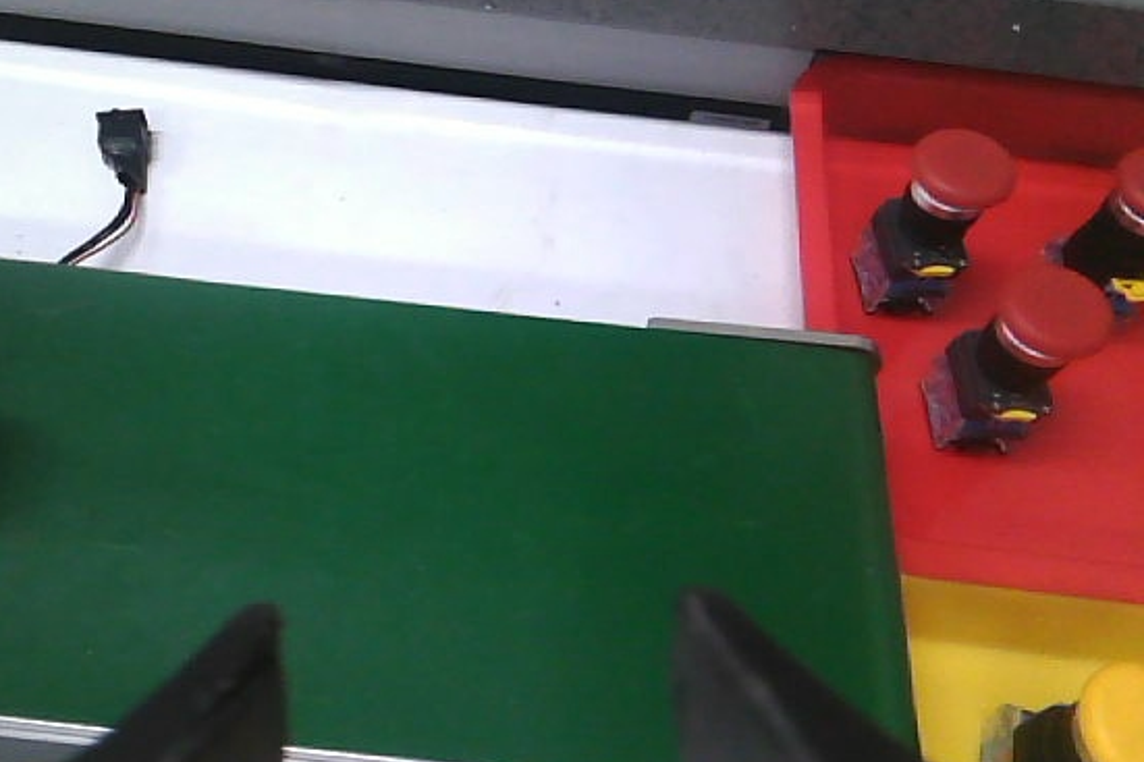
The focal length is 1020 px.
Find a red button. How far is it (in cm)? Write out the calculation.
Pixel: (962, 167)
Edges: (912, 169), (1014, 169)
Apparent size = 1014 − 912 = 102 px
True size ≈ 3.6 cm
Distance from the camera = focal length × true size ÷ apparent size = 1020 × 3.6 ÷ 102 = 36.0 cm
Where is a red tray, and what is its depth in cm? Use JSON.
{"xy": [1045, 515], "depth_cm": 38.6}
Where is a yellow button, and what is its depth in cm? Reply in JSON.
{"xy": [1109, 717], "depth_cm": 27.7}
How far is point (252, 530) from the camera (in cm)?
30.0
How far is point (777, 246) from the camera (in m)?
0.453
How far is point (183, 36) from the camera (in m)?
0.497
